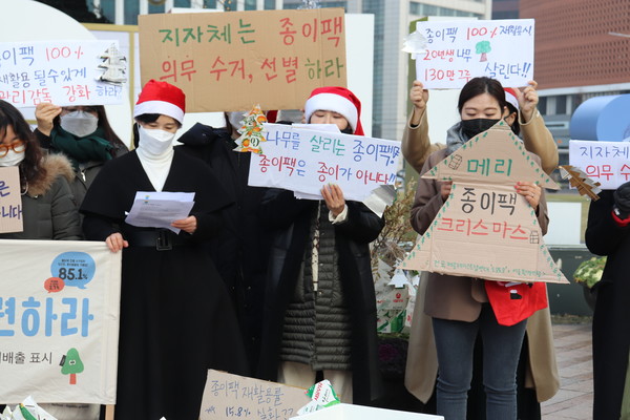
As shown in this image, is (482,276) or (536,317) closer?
(482,276)

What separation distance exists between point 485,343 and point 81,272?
6.50 feet

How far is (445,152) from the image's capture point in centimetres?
428

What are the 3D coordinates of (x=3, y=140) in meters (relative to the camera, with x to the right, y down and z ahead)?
(-1.51, -0.34, 4.23)

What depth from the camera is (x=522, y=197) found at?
390 centimetres

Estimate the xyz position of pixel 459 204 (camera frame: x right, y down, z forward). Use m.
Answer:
(0.65, -0.03, 3.94)

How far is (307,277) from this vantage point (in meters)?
4.37

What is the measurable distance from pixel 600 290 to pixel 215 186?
6.69 ft

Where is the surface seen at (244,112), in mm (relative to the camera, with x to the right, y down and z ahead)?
(-419, -574, 5160)

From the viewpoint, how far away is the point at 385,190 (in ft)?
14.1

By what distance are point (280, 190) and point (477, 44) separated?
1.41m

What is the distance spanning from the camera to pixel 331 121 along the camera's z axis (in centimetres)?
448

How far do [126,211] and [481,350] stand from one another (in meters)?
2.07

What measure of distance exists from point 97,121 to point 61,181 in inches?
29.8

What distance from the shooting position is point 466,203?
12.9 ft

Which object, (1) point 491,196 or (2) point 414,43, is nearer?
(1) point 491,196

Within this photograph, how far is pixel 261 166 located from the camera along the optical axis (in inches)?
170

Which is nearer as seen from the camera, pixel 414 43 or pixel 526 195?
pixel 526 195

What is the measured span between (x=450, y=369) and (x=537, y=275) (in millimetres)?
613

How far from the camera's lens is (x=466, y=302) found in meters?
4.05

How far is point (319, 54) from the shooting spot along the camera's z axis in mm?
5078
